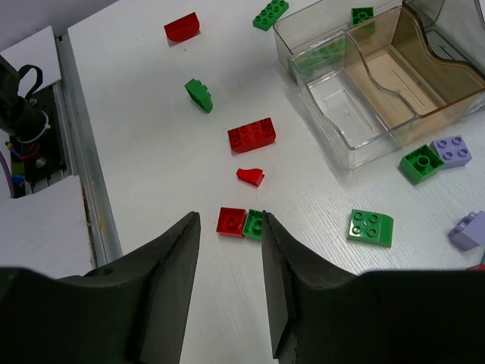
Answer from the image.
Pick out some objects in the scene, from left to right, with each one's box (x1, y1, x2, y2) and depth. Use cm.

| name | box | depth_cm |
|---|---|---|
| small red plastic piece | [164, 12, 200, 42] | 52.6 |
| green toy brick | [185, 79, 213, 113] | 44.5 |
| red toy brick | [216, 207, 247, 237] | 36.9 |
| small red plastic piece | [227, 118, 276, 153] | 40.8 |
| small red plastic piece | [236, 168, 264, 187] | 38.7 |
| green toy brick | [242, 209, 262, 240] | 35.9 |
| clear plastic organizer | [274, 0, 485, 169] | 41.0 |
| green toy brick | [296, 39, 345, 76] | 40.5 |
| green toy brick | [348, 209, 393, 248] | 32.7 |
| green toy brick | [351, 7, 374, 26] | 44.0 |
| green toy brick | [399, 145, 445, 184] | 35.1 |
| purple toy brick | [430, 136, 472, 169] | 33.7 |
| purple toy brick | [448, 211, 485, 251] | 29.0 |

